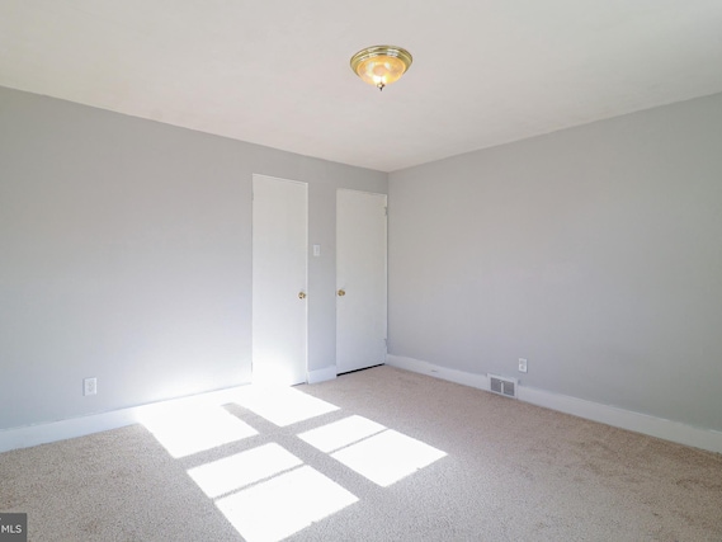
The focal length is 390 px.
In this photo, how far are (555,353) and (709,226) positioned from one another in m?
1.47

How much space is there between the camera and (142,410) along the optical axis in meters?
3.10

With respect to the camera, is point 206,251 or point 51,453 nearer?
point 51,453

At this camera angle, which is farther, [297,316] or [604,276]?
[297,316]

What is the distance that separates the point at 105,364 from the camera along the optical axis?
2934 millimetres

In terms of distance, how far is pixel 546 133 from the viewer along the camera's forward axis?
3.61 metres

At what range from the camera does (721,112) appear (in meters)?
2.79

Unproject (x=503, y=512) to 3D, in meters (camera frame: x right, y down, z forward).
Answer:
(0.74, 1.26, 2.07)

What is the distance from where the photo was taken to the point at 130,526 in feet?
6.13

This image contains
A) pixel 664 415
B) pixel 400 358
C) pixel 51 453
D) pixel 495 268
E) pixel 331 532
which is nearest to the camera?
pixel 331 532

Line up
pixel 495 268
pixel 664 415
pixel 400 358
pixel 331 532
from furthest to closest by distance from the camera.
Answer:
pixel 400 358 → pixel 495 268 → pixel 664 415 → pixel 331 532

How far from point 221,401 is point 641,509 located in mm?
3120

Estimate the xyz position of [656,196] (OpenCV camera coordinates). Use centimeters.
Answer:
(224, -57, 304)

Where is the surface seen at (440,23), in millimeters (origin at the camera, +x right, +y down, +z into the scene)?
(393, -1225, 1940)

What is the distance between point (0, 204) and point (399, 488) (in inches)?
125

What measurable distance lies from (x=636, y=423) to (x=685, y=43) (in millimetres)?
2625

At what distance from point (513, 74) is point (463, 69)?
339mm

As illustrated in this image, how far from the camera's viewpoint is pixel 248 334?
3.77m

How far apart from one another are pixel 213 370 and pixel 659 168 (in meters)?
4.02

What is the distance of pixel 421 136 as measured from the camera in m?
3.65

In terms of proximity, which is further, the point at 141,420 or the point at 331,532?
the point at 141,420

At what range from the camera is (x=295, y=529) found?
187 cm

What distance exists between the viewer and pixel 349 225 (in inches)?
184
